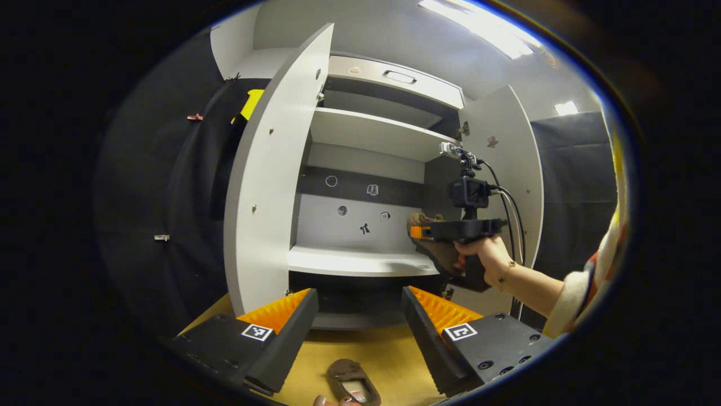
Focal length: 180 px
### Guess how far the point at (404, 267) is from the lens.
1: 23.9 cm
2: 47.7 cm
2

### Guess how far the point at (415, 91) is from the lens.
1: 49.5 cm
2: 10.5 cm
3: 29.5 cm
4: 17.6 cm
1

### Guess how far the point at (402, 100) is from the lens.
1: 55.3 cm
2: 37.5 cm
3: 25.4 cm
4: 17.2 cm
1

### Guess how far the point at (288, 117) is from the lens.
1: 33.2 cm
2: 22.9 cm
2

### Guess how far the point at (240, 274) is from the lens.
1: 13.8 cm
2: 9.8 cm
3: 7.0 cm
1

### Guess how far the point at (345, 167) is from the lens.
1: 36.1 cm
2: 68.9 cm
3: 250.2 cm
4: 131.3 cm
2

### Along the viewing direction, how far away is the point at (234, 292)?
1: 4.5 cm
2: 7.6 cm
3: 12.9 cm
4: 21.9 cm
3

